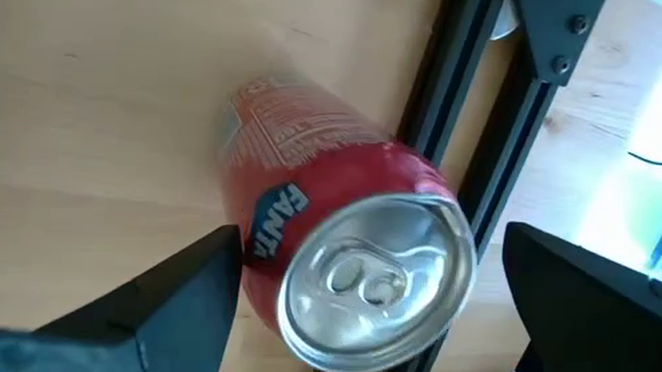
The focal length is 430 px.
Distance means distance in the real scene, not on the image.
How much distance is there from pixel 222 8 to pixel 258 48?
0.074ft

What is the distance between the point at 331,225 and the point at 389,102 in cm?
13.9

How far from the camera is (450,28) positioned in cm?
21.3

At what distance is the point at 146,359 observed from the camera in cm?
6.1

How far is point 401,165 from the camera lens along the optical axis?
0.109 meters

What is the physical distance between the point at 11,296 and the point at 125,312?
0.613 feet

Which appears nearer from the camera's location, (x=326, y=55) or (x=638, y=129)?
(x=326, y=55)

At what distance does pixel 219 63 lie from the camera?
192 millimetres

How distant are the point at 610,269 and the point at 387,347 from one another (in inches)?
2.47

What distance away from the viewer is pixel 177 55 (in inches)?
7.29

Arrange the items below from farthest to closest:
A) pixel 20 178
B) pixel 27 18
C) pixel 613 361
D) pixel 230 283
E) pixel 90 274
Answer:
pixel 90 274 → pixel 20 178 → pixel 27 18 → pixel 230 283 → pixel 613 361

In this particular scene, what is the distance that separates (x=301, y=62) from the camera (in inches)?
8.01

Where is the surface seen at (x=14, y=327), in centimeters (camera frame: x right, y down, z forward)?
(-15.2, 6.8, 21.0)

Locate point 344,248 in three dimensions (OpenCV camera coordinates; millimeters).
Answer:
(3, 15, 106)

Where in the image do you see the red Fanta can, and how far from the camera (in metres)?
(336, 248), 0.105 metres

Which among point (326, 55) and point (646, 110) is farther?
point (646, 110)

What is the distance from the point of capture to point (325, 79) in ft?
0.691

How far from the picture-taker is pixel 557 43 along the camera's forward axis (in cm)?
22.0
